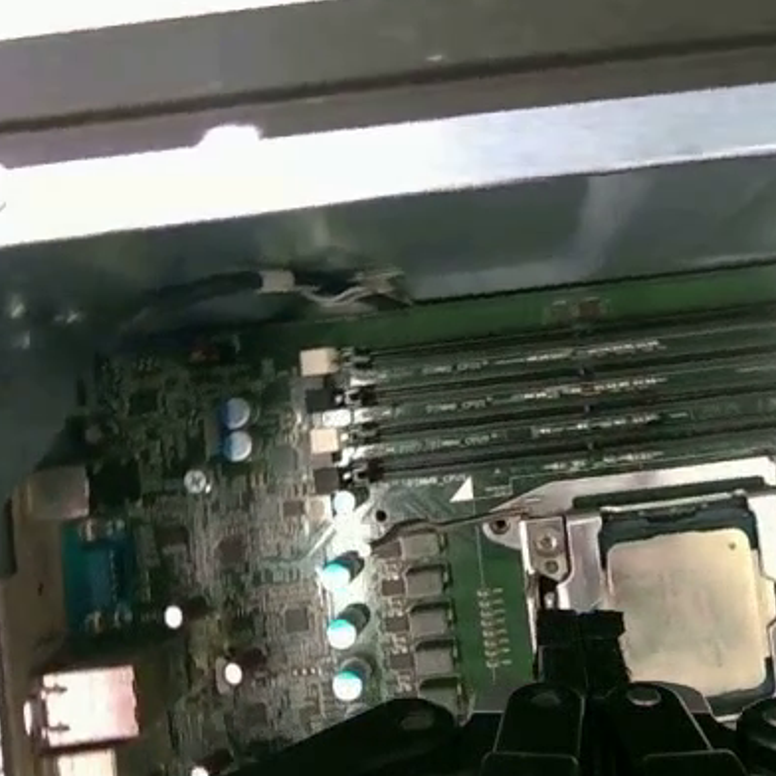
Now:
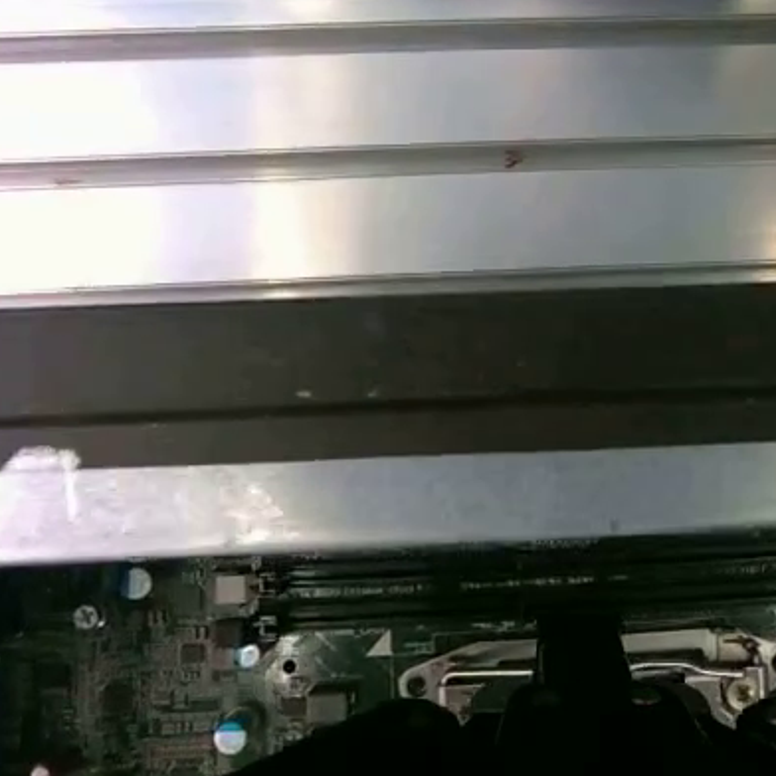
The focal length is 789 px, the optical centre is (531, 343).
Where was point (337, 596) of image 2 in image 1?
[419, 449]
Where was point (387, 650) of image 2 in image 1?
[469, 495]
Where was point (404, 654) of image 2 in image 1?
[485, 497]
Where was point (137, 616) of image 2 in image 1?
[241, 479]
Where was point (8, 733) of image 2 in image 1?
[139, 587]
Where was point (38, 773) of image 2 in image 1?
[172, 614]
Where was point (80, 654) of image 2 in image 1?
[193, 515]
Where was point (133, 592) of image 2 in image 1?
[236, 455]
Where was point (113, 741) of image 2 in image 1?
[231, 589]
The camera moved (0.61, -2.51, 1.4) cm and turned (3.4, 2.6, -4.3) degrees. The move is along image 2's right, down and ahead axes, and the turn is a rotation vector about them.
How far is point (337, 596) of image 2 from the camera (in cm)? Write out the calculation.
Match in image 1: (419, 449)
Lens distortion: small
Corrected for the turn = (419, 449) rotated by (-3.4, -2.6, 4.3) degrees = (371, 488)
Parallax in y = 488 - 596 = -108 px
Pixels from centre = 488 - 343 = 145 px
Depth = (focal length * move down - pixels from centre * move ahead) / parallax = (789 * (-2.51) - 145 * 1.4) / (-108) = (-1980.39 - 203) / (-108) = -2183.39 / (-108) = 20.2 cm
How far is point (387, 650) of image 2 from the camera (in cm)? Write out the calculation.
Match in image 1: (469, 495)
Lens distortion: small
Corrected for the turn = (469, 495) rotated by (-3.4, -2.6, 4.3) degrees = (419, 538)
Parallax in y = 538 - 650 = -112 px
Pixels from centre = 538 - 343 = 195 px
Depth = (focal length * move down - pixels from centre * move ahead) / parallax = (789 * (-2.51) - 195 * 1.4) / (-112) = (-1980.39 - 273) / (-112) = -2253.39 / (-112) = 20.1 cm
